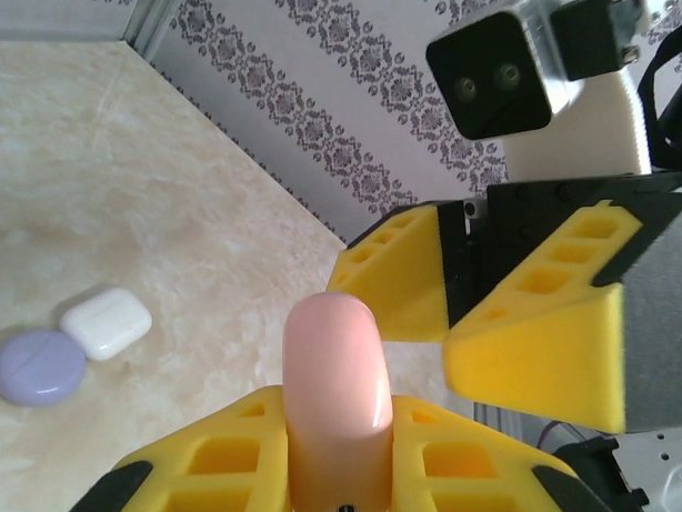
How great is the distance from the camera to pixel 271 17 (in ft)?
2.039

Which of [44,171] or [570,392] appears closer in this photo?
[570,392]

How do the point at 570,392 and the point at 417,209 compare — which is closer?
the point at 570,392

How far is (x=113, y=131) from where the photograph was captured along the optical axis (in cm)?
47.9

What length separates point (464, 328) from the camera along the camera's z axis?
3.96 inches

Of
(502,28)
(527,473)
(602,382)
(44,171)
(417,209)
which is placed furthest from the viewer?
(44,171)

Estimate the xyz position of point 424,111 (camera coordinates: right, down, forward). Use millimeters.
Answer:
(118, -204, 617)

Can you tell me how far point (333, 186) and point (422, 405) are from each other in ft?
2.082

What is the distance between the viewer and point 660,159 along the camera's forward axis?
7.14 inches

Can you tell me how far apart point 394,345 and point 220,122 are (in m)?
0.449

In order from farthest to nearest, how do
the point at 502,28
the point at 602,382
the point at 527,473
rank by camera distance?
the point at 502,28, the point at 602,382, the point at 527,473

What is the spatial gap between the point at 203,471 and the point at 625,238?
10.2 cm

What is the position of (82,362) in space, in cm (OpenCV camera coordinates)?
(-16.9, 7.0, 28.1)

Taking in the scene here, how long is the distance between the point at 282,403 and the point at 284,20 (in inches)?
25.66

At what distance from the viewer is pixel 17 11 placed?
1.602 ft

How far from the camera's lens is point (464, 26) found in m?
0.146

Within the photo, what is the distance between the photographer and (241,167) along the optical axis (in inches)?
23.91

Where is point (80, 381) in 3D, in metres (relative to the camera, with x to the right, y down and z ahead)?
(-0.168, 0.081, 0.277)

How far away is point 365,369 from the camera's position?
0.251 feet

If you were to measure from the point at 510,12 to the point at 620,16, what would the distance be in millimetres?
33

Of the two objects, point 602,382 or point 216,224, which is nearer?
point 602,382

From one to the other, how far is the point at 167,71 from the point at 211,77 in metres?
0.079

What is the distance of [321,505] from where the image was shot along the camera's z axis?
0.072 metres
